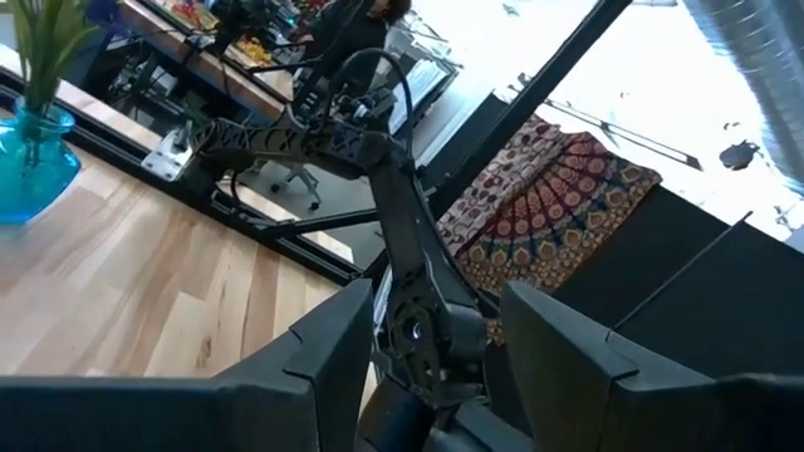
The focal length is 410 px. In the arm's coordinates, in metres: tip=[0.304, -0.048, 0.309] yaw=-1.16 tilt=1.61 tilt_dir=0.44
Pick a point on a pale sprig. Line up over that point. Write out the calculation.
Pale sprig: pixel (52, 25)
Going straight down, the gripper lands: below the picture
Error right in the picture ≈ -0.308 m
Error up in the picture ≈ 0.269 m
Picture right, in the arm's axes = (cos(yaw), sin(yaw)) = (cos(-1.16), sin(-1.16)) = (0.399, -0.917)
Picture up, in the arm's axes = (-sin(yaw), cos(yaw)) = (0.917, 0.399)
Move = error right × picture right + error up × picture up = -0.308 × (0.399, -0.917) + 0.269 × (0.917, 0.399) = (0.124, 0.390) m
Goal = tip + move = (0.304, -0.048) + (0.124, 0.390) = (0.428, 0.342) m
Distance to move = √(0.124² + 0.390²) = 0.409 m
Lined up before the move (within 0.02 m)? 0.409 ≥ 0.02, so no
